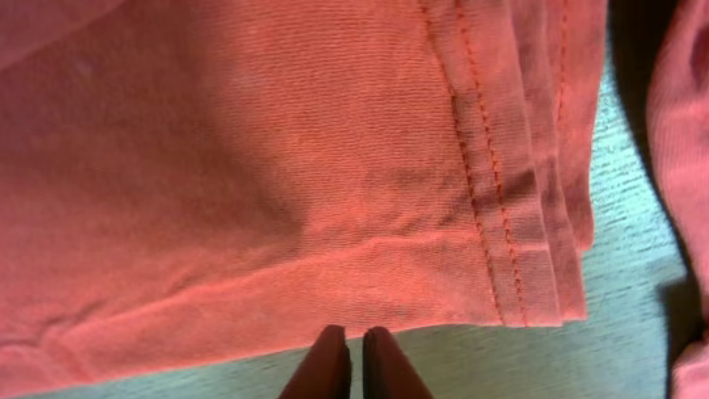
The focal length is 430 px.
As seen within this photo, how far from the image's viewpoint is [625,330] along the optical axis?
0.14 metres

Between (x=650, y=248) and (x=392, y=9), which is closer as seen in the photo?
(x=392, y=9)

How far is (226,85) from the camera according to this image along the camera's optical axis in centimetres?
9.5

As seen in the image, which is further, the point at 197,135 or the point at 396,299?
the point at 396,299

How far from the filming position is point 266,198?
0.11 metres

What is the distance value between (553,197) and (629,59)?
0.04 meters

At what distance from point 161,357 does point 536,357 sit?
13.2cm

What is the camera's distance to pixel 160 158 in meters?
0.11

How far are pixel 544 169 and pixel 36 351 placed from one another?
175 mm

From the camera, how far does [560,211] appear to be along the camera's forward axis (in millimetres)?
111

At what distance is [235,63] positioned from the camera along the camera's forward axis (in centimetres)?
9.2

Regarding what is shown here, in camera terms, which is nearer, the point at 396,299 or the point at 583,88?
the point at 583,88

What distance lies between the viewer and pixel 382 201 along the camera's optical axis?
11.1 cm

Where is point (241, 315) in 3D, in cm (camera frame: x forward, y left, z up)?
(13.9, 3.7, -3.8)

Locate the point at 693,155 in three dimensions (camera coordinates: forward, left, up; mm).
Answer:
(99, -80, 10)

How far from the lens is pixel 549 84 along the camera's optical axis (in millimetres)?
93

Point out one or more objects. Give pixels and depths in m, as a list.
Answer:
- stitched hem [489, 154]: 0.102 m

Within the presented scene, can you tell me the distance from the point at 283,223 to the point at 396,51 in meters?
0.05
